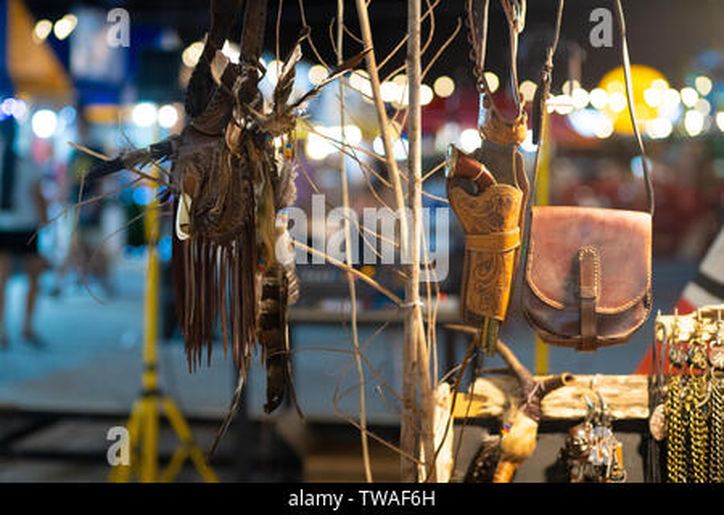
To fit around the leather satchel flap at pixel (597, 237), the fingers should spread 0.2 m.
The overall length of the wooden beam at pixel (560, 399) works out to 0.4 m.
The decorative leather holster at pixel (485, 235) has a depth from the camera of 1.9 m.
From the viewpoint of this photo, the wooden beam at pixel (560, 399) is 2.1 m away.
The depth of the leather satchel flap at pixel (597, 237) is 1.9 m.
